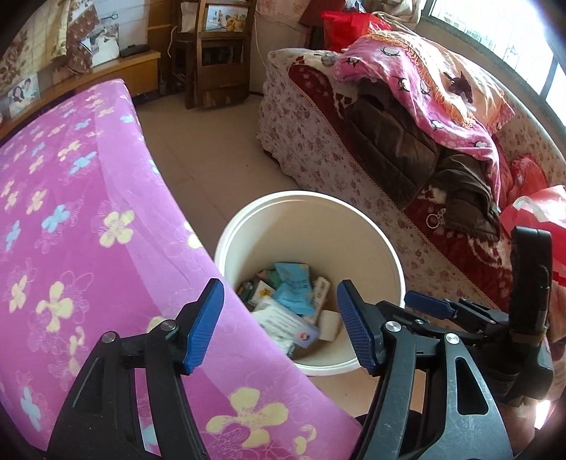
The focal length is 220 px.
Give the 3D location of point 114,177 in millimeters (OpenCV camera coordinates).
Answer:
(-181, -59, 182)

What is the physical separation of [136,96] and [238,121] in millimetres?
830

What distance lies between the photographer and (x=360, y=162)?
1.663 feet

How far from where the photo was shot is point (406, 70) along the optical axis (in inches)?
13.77

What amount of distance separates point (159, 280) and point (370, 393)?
65.0 cm

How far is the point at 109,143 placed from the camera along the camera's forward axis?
21.2cm

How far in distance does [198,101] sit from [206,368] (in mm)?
1376

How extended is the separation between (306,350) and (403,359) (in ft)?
1.236

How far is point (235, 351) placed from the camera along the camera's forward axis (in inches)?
4.86

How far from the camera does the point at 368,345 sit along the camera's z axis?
71mm

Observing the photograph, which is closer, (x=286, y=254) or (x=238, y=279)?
(x=238, y=279)

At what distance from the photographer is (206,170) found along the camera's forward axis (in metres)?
0.846

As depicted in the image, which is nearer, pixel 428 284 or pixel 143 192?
pixel 143 192

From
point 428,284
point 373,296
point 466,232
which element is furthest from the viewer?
point 428,284

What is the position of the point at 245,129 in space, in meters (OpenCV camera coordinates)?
(-0.188, -0.546, 1.072)

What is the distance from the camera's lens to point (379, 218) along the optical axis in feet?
1.893

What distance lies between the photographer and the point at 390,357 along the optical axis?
0.062 m

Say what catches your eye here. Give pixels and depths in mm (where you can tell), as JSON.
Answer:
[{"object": "white sponge block", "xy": [331, 326], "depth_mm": 410}, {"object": "pink flowered cloth", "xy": [88, 230]}, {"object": "floral sofa", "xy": [318, 149], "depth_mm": 653}]
